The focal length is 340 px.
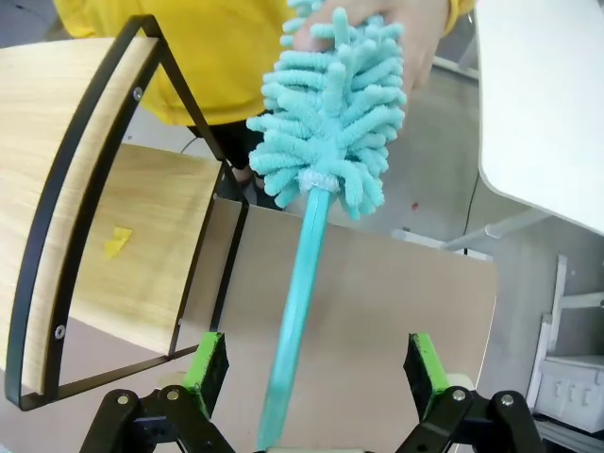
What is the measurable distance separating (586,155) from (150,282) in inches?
26.77

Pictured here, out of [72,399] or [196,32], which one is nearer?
[196,32]

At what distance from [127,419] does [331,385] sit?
15.49 inches

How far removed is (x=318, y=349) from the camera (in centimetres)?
44.5

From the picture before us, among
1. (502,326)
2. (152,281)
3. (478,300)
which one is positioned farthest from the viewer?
(502,326)

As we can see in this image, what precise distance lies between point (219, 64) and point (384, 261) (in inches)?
14.28

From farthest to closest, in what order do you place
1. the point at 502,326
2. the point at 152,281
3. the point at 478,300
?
the point at 502,326 > the point at 478,300 > the point at 152,281

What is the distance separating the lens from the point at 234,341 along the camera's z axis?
46.4 cm

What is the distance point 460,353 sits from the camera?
0.412 meters

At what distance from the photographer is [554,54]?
0.464 metres

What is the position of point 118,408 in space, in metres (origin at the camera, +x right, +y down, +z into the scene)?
(-0.051, 0.050, 0.083)

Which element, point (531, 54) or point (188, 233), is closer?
point (188, 233)

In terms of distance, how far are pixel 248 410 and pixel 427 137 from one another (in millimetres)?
1273

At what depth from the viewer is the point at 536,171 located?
426 mm

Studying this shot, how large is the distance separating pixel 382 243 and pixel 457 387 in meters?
0.376

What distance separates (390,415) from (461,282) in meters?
0.206

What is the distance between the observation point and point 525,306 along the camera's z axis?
1145mm

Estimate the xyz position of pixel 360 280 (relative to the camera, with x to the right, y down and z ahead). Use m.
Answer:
(0.089, 0.059, 0.455)

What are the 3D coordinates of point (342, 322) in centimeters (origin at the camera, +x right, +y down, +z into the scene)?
(6.3, 11.4, 44.8)

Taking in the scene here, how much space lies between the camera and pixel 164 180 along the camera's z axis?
0.348m

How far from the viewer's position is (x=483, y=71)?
46.5cm

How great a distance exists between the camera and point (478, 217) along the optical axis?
1.240 m
